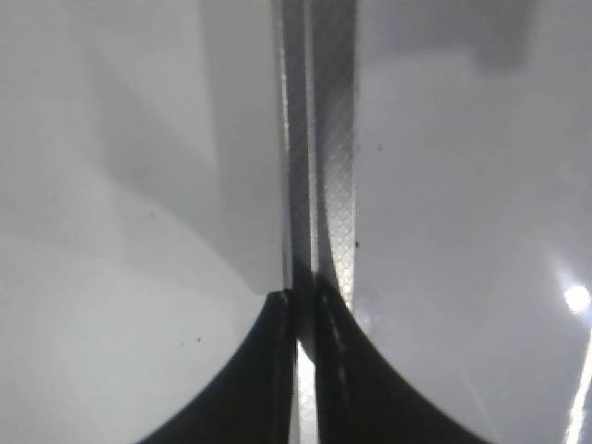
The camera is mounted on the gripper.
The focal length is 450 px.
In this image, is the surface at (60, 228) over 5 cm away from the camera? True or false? True
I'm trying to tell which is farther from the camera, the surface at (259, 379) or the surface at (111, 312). The surface at (111, 312)
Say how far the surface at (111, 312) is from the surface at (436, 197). 9 cm
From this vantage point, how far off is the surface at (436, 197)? 11 cm
